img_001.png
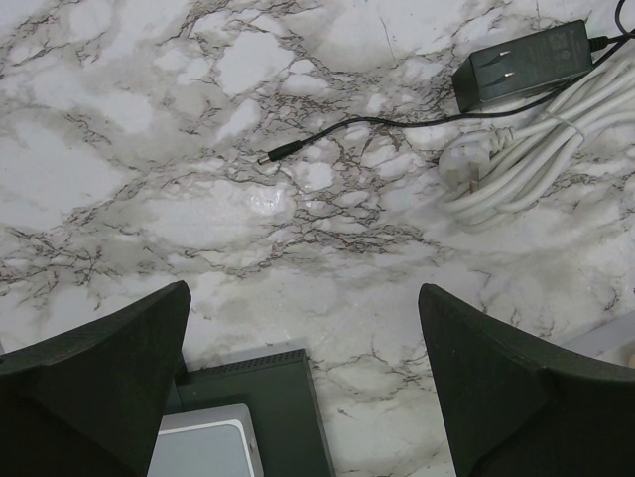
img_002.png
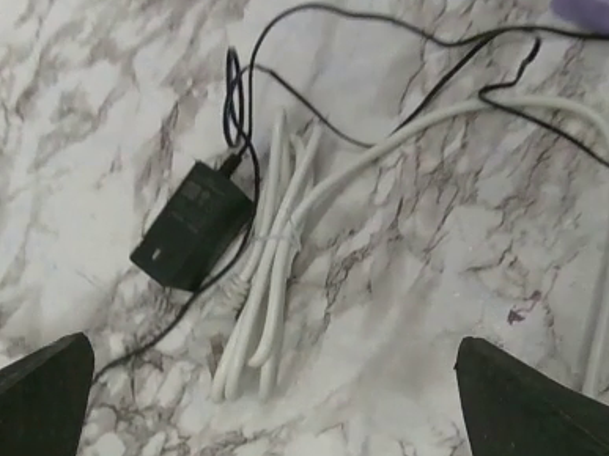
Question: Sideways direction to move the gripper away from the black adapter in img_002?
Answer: right

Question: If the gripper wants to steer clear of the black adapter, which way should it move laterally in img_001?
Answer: left

